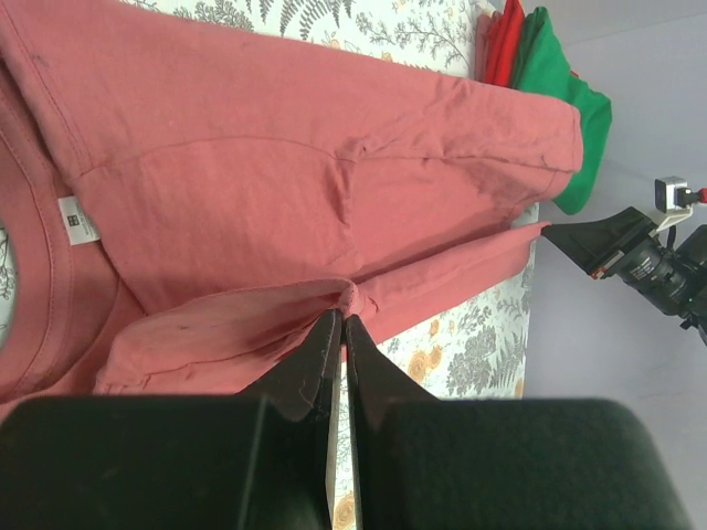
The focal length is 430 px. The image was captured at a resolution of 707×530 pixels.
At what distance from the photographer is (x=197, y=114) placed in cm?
27.3

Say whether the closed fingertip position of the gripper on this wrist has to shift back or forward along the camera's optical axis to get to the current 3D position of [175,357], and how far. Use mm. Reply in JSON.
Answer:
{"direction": "forward", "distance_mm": 94}

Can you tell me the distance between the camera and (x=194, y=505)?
0.028m

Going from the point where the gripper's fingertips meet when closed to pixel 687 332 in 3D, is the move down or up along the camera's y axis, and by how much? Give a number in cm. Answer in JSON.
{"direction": "down", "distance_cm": 8.2}

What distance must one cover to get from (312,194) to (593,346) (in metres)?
0.647

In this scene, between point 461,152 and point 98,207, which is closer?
point 98,207

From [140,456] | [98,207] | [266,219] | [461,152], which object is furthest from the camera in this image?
[461,152]

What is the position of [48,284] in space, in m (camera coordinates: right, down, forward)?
(-0.156, 0.008, 0.225)

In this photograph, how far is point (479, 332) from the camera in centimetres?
63.3

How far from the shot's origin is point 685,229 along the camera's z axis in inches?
25.16

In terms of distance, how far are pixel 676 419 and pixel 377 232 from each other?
0.624 meters

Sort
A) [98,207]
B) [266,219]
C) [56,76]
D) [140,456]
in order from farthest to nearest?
[266,219] → [98,207] → [56,76] → [140,456]

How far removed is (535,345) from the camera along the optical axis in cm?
82.2

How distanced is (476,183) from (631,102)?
0.372 meters

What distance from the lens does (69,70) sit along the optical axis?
0.216 m

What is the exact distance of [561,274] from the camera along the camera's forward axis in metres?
0.784

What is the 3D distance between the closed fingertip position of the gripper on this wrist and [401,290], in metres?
0.280

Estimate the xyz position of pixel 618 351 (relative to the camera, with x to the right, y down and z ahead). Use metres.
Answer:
(0.466, 0.141, 0.731)

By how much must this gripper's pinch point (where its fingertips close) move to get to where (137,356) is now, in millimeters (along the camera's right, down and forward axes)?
(-112, 29, 85)

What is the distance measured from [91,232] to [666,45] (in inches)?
32.92

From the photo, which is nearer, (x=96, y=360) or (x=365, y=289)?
(x=96, y=360)

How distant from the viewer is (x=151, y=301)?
10.22 inches

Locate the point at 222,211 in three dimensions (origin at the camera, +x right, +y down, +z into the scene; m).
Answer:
(-0.083, -0.039, 0.294)

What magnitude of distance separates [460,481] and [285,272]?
316 mm

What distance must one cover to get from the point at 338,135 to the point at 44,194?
22.2 centimetres

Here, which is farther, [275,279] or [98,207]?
[275,279]

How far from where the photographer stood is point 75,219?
0.762 feet
